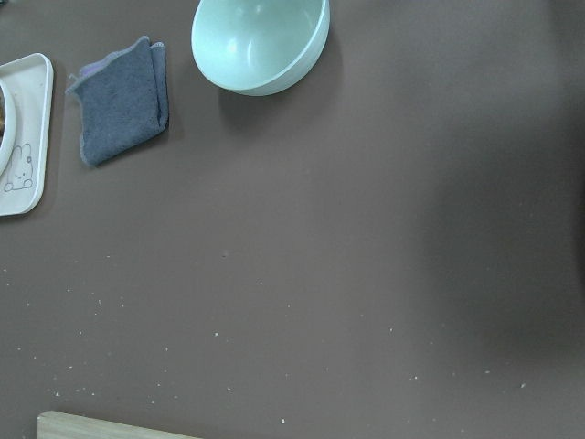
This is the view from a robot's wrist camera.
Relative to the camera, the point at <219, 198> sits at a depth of 42.8 centimetres.
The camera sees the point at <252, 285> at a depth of 39.7 centimetres.
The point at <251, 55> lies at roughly 42.6 centimetres from the camera.
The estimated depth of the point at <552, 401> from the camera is 28.7 centimetres.
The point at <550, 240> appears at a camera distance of 30.0 centimetres.
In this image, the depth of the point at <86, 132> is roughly 51.3 centimetres.
